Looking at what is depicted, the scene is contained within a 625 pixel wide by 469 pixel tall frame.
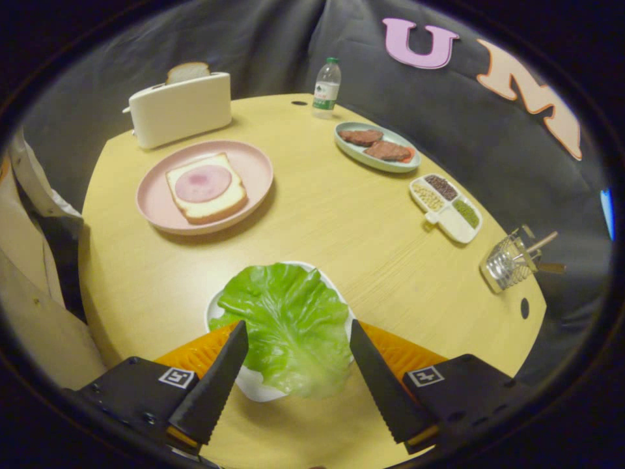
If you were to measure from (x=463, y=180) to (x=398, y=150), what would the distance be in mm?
226

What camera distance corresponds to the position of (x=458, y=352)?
20.4cm

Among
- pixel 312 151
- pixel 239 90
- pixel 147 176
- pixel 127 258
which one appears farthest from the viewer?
pixel 239 90

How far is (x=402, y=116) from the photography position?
0.522 metres

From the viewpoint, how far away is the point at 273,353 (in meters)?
0.152

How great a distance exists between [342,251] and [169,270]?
216mm

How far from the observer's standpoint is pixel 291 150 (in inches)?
15.28

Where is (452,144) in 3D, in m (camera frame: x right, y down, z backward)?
(0.378, -0.282, -0.437)

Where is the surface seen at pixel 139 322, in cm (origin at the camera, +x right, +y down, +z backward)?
(-19.6, 11.3, -16.1)

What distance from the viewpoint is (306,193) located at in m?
0.319

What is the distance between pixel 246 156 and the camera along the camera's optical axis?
0.318 m

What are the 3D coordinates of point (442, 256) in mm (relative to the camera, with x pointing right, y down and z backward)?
(207, 39, -294)

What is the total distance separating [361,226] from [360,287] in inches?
4.08

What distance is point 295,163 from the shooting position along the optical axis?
14.27 inches

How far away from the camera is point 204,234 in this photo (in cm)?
24.6

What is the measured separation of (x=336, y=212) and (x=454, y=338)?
0.912ft

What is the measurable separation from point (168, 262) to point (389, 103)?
0.743 m

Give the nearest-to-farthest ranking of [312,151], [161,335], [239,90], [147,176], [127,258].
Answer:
[161,335] < [127,258] < [147,176] < [312,151] < [239,90]

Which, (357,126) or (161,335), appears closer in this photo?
(161,335)

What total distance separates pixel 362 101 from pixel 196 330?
2.757 feet

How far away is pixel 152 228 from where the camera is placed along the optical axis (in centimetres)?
23.4

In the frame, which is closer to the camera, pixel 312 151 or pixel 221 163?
pixel 221 163

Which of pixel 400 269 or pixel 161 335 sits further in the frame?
pixel 400 269
